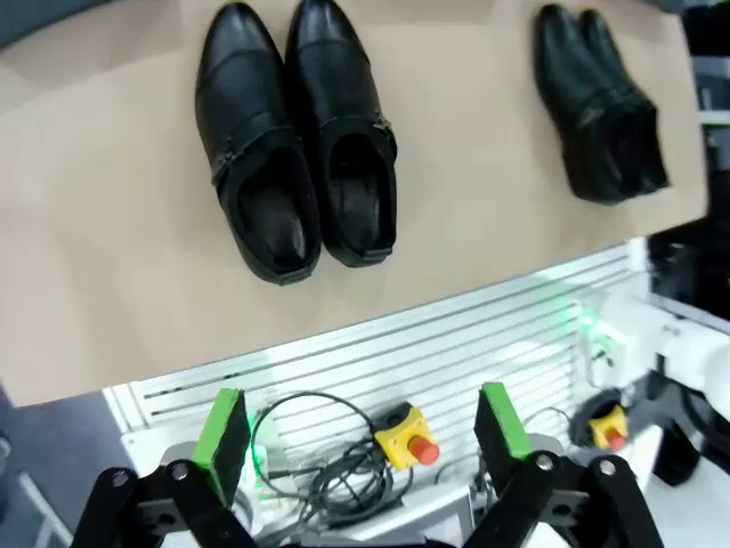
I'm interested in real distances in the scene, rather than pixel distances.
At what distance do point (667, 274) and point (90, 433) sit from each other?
9.445 feet

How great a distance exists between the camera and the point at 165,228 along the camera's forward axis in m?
0.377

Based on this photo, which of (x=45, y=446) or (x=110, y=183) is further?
(x=45, y=446)

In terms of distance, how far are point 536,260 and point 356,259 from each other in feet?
0.909

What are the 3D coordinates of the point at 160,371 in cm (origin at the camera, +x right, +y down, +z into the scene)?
(-22.1, 9.8, 40.3)

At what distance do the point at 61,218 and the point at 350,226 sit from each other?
11.74 inches

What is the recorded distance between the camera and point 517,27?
0.440 meters

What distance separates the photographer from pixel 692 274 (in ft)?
6.525

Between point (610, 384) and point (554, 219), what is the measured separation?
45.8 cm

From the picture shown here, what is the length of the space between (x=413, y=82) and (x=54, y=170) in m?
0.394

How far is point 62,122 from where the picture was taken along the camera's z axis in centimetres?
31.7

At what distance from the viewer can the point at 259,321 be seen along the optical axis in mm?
424

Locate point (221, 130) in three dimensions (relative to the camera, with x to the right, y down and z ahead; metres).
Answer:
(-0.120, -0.126, 0.319)

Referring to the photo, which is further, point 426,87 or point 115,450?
point 115,450

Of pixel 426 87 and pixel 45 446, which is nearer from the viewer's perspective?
pixel 426 87

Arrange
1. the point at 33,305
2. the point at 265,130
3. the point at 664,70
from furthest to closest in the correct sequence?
the point at 664,70 > the point at 33,305 > the point at 265,130

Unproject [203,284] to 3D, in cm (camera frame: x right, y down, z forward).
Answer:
(-16.3, 0.4, 39.9)

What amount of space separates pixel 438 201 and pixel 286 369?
1.057 feet

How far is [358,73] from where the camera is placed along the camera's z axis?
347mm

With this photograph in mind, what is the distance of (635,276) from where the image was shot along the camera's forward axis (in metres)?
0.771

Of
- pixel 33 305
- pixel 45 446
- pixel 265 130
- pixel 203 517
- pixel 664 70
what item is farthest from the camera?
pixel 45 446

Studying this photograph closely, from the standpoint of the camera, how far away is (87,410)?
4.045 feet

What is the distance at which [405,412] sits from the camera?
64.5 centimetres
